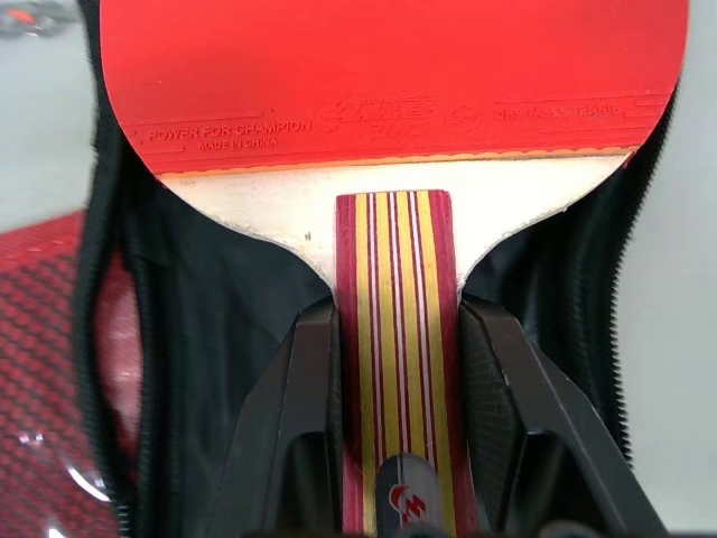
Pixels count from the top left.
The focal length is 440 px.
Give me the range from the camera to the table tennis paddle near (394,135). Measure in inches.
~3.9 inches

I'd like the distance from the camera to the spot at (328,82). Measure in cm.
~10.0 centimeters

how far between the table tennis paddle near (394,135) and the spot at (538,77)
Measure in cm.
~3.5 centimeters

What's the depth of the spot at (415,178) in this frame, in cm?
~9.7 centimeters

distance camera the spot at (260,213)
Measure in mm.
~98 millimeters

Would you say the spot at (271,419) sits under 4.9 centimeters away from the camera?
Nope

